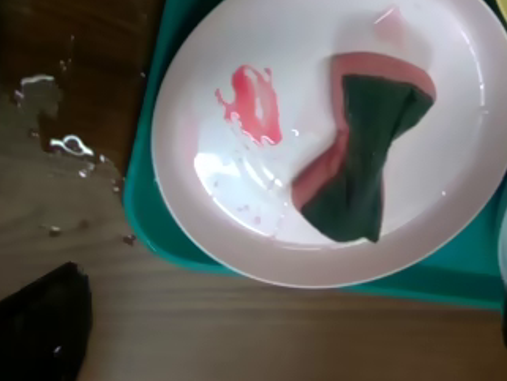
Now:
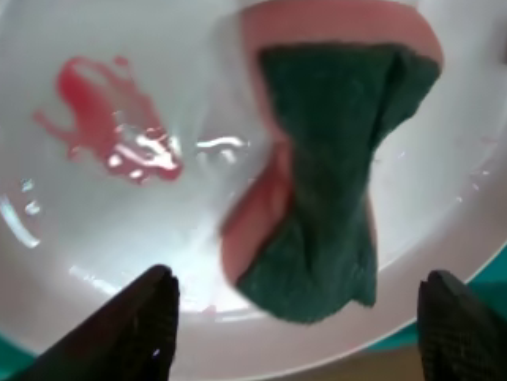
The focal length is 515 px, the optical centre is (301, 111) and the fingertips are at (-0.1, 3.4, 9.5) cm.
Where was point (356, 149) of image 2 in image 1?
[383, 136]
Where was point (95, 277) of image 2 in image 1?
[218, 199]
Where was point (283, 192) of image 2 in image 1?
[339, 159]
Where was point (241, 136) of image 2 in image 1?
[320, 125]
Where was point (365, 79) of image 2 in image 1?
[394, 98]
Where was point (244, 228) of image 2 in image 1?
[309, 180]
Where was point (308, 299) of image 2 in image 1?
[343, 224]
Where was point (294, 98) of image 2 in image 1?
[357, 102]
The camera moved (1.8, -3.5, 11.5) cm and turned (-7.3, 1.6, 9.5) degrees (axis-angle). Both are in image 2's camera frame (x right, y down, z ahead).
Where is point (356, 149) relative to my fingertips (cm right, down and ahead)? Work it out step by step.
Same point in image 1: (383, 136)
Lens distortion: small
With the camera's turn undone = (383, 136) rotated by (7.3, -1.6, -9.5) degrees = (366, 58)
Parallax in y = 58 − 149 = -91 px
Pixels from centre = 58 − 111 = -53 px
Depth = (focal length × move down − pixels from centre × move ahead) / parallax = (515 × (-3.5) − (-53) × 11.5) / (-91) = (-1802.5 − (-609.5)) / (-91) = -1193 / (-91) = 13.1 cm
Right of the camera = (x − centre x) × depth / focal length = (356 − 301) × 13.1 / 515 = 1.4 cm
Down from the camera = (y − centre y) × depth / focal length = (149 − 111) × 13.1 / 515 = 1.0 cm
Offset = (right, down, depth) − fingertips = (1.4, 1.0, 13.1) − (-0.1, 3.4, 9.5) = (1.5, -2.4, 3.6) cm
Is that point where the fingertips would close? no
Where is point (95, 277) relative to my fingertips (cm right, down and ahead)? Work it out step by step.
Same point in image 1: (218, 199)
Lens distortion: small
With the camera's turn undone = (218, 199) rotated by (7.3, -1.6, -9.5) degrees = (215, 147)
Parallax in y = 147 − 277 = -130 px
Pixels from centre = 147 − 111 = 36 px
Depth = (focal length × move down − pixels from centre × move ahead) / parallax = (515 × (-3.5) − 36 × 11.5) / (-130) = (-1802.5 − 414) / (-130) = -2216.5 / (-130) = 17.1 cm
Right of the camera = (x − centre x) × depth / focal length = (95 − 301) × 17.1 / 515 = -6.8 cm
Down from the camera = (y − centre y) × depth / focal length = (277 − 111) × 17.1 / 515 = 5.5 cm
Offset = (right, down, depth) − fingertips = (-6.8, 5.5, 17.1) − (-0.1, 3.4, 9.5) = (-6.7, 2.1, 7.6) cm
Is that point where the fingertips would close? no
